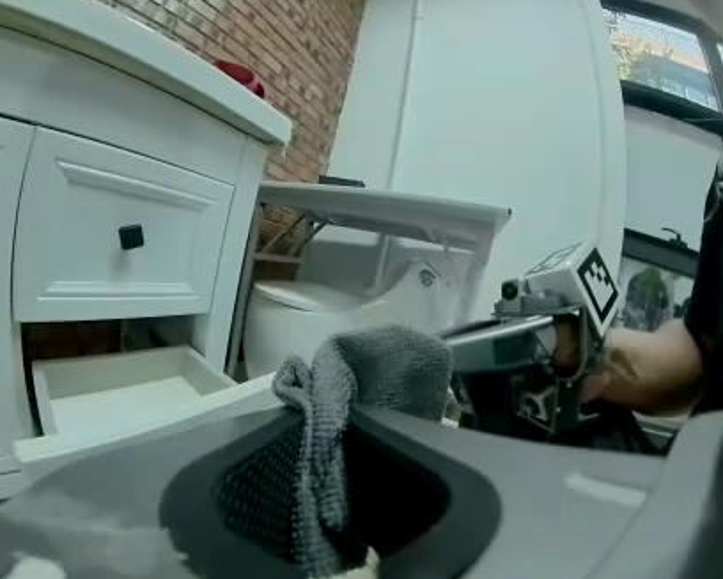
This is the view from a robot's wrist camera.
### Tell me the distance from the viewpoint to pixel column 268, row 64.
0.819 m

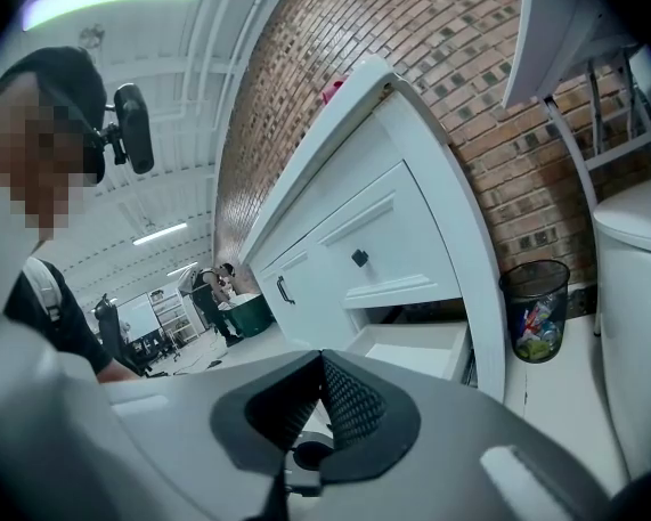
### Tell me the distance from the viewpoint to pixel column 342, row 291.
0.429 m

